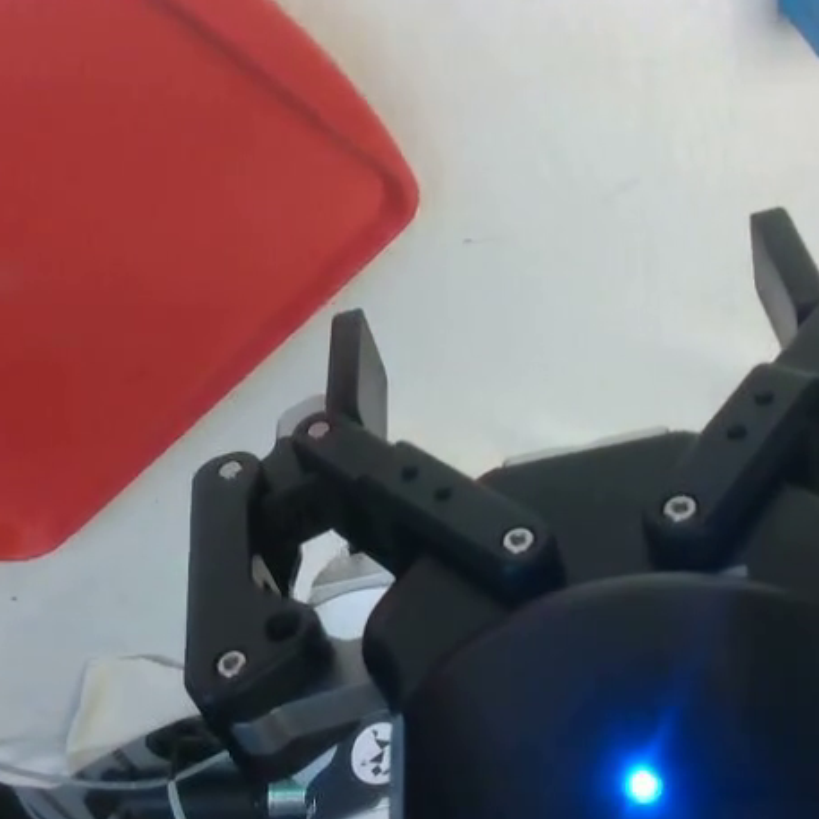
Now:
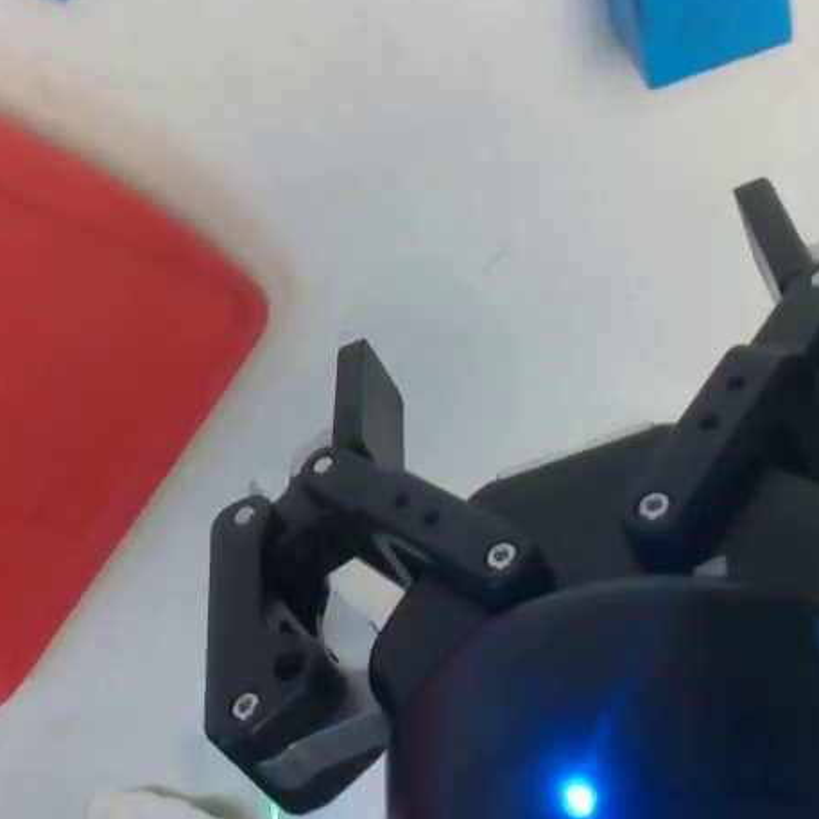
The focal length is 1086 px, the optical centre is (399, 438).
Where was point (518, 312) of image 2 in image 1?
[622, 244]
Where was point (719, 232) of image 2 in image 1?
[808, 197]
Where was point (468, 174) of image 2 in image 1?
[621, 110]
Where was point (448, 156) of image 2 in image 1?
[610, 91]
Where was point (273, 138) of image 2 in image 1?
[466, 48]
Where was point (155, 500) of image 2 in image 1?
[249, 374]
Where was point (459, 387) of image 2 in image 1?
[550, 306]
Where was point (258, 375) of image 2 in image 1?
[381, 267]
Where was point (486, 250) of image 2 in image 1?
[614, 181]
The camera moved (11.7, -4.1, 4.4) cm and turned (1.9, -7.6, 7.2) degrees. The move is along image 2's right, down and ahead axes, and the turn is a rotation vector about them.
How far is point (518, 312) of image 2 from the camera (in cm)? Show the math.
In image 1: (622, 244)
Lens distortion: small
Corrected for the turn = (622, 244) rotated by (-1.9, 7.6, -7.2) degrees = (750, 238)
Parallax in x = 750 − 518 = 232 px
Pixels from centre = 750 − 399 = 351 px
Depth = (focal length × move right − pixels from centre × move ahead) / parallax = (1086 × 11.7 − 351 × 4.4) / 232 = (12706.2 − 1544.4) / 232 = 11161.8 / 232 = 48.1 cm
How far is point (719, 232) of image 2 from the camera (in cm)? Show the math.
In image 1: (808, 197)
Lens distortion: small
Corrected for the turn = (808, 197) rotated by (-1.9, 7.6, -7.2) degrees = (944, 160)
Parallax in x = 944 − 719 = 225 px
Pixels from centre = 944 − 399 = 545 px
Depth = (focal length × move right − pixels from centre × move ahead) / parallax = (1086 × 11.7 − 545 × 4.4) / 225 = (12706.2 − 2398) / 225 = 10308.2 / 225 = 45.8 cm
